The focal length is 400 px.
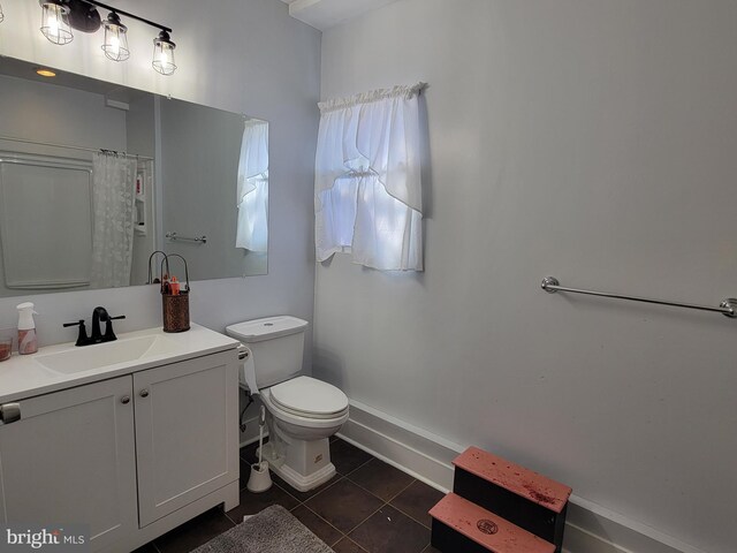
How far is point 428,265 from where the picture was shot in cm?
205

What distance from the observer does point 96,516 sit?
1379 millimetres

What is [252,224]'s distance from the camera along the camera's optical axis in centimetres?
225

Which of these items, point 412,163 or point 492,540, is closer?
point 492,540

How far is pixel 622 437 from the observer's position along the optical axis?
1517 mm

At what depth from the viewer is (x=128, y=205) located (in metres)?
1.76

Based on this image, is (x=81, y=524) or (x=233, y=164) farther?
(x=233, y=164)

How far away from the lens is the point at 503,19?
1.71 meters

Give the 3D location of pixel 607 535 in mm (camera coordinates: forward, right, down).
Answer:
(1545, 931, 1007)

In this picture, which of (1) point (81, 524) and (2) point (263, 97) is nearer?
(1) point (81, 524)

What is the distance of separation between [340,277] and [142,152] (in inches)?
48.6

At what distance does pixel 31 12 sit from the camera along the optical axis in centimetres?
145

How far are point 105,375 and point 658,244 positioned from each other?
1.98m

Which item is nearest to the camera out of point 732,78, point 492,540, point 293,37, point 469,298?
point 732,78

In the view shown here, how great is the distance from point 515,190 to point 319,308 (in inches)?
57.2

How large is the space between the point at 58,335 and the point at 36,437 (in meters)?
0.50

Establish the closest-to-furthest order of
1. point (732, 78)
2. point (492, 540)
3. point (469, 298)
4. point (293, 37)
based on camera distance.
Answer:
1. point (732, 78)
2. point (492, 540)
3. point (469, 298)
4. point (293, 37)

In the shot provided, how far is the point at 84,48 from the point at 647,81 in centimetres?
213

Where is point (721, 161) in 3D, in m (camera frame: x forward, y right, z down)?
(1.29, 1.14, -0.37)

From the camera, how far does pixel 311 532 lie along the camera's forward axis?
5.58ft

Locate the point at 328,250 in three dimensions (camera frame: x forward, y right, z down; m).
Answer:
(2.48, -0.25, -0.16)

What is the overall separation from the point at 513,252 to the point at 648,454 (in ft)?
2.98

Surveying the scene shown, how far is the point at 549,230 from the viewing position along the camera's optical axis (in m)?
1.65
